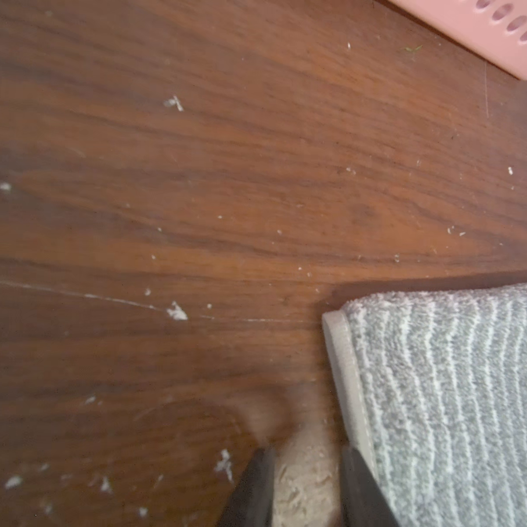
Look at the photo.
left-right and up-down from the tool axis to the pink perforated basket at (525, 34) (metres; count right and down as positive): 0.126, -0.129
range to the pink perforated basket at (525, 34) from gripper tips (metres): 0.232
